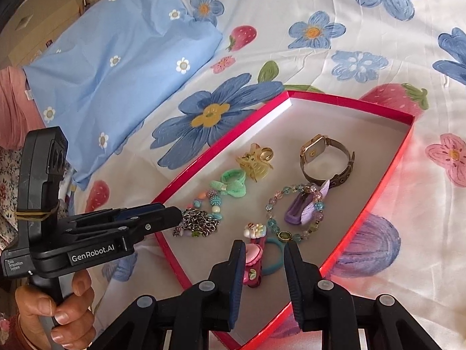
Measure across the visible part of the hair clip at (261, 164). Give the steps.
True size ≈ 3.3 cm
Endpoints: (249, 151), (268, 172)
Apparent size = √((268 − 249)² + (172 − 151)²) = 28 px
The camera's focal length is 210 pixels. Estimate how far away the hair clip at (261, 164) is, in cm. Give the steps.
Distance from the camera = focal length × true size / apparent size = 210 × 3.3 / 28 = 24.8 cm
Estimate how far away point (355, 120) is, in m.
0.244
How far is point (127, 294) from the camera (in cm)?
16.8
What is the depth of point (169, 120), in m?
0.429
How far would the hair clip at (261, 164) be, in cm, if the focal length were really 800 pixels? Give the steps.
Distance from the camera = focal length × true size / apparent size = 800 × 3.3 / 28 = 94.3 cm
